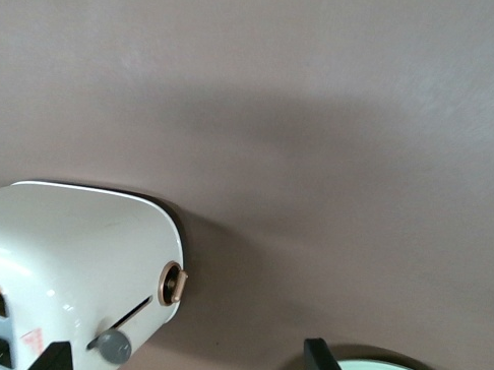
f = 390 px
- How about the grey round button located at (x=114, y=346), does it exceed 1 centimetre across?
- yes
